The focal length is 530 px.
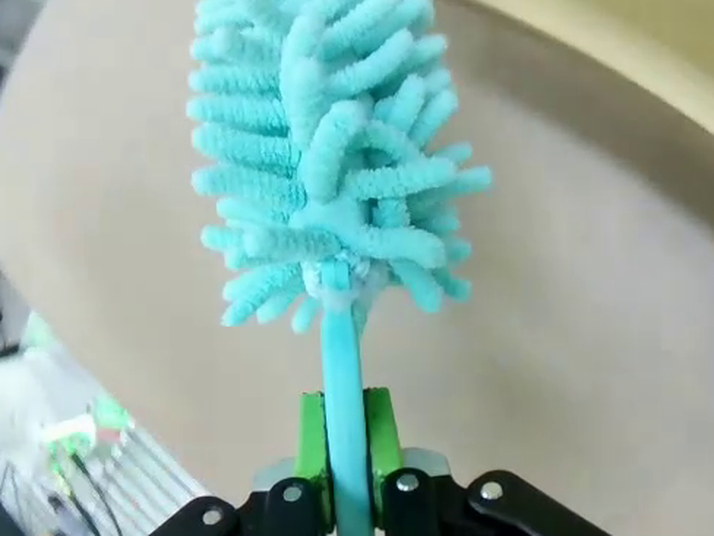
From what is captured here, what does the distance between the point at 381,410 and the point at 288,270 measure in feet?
0.13

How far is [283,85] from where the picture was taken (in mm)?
115

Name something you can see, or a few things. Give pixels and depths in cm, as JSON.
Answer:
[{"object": "teal microfibre duster", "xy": [327, 125], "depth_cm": 10.8}]

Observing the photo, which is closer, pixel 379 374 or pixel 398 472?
pixel 398 472

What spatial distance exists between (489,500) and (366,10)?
0.361 feet

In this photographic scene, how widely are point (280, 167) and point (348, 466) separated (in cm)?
7.0

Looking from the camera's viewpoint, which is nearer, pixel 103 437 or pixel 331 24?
pixel 331 24

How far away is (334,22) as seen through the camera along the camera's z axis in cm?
11.9

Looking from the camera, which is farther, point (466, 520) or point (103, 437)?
point (103, 437)

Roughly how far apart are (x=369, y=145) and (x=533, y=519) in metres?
0.08

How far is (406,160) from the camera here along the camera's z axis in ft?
0.39

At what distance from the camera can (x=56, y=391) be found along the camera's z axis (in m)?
0.53

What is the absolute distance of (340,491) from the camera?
11.4cm

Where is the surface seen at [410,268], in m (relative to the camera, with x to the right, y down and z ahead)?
(0.012, 0.000, 0.122)

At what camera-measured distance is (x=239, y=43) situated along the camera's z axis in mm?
120

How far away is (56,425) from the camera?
1.699ft

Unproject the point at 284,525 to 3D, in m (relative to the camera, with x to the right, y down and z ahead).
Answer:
(-0.013, 0.048, 0.092)

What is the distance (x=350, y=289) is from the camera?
0.12m
